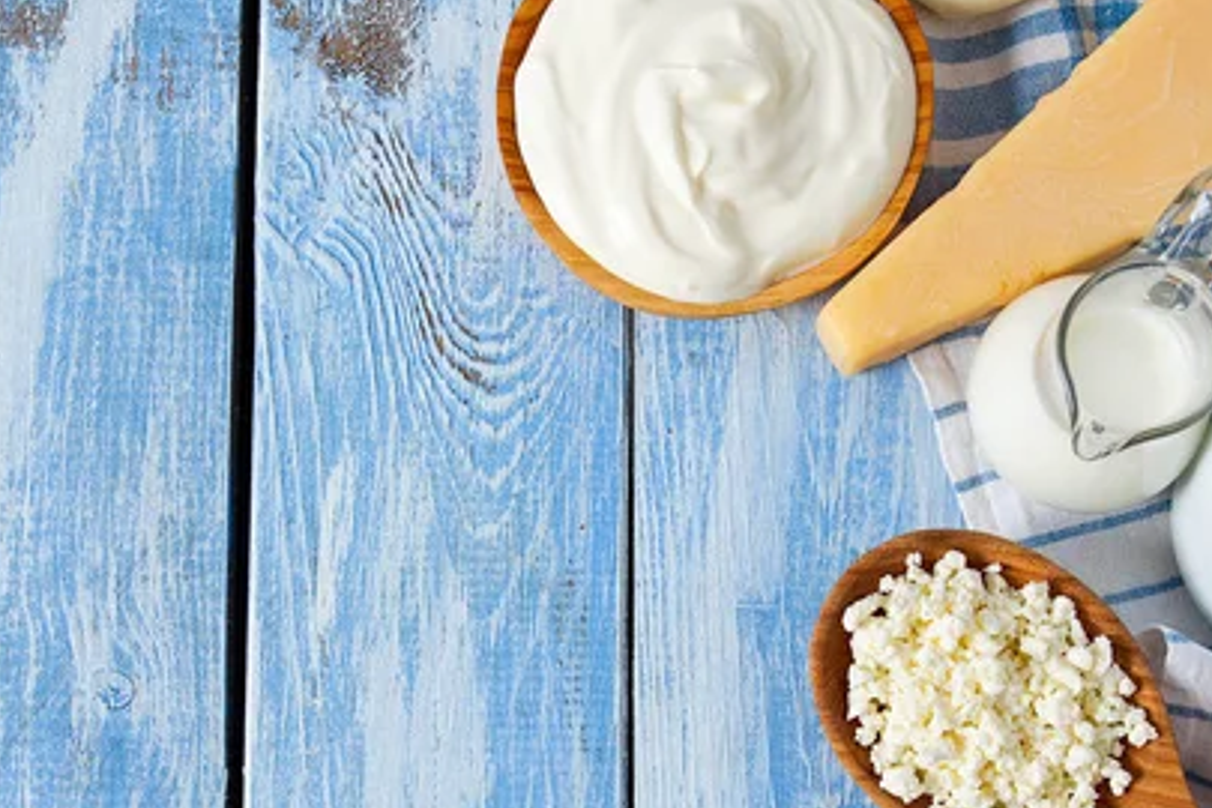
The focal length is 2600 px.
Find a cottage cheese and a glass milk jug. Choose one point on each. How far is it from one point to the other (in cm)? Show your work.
Cottage cheese: pixel (989, 701), depth: about 56.8 cm
Glass milk jug: pixel (1114, 363), depth: about 56.1 cm
Gap in the image plane: about 7.8 cm
Depth gap = 56.8 - 56.1 = 0.7 cm
Distance = sqrt(gap in the image plane^2 + depth gap^2) = sqrt(7.8^2 + 0.7^2) = 7.8 cm
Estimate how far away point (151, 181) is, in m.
0.621
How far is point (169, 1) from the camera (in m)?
0.624
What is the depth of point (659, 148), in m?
0.586
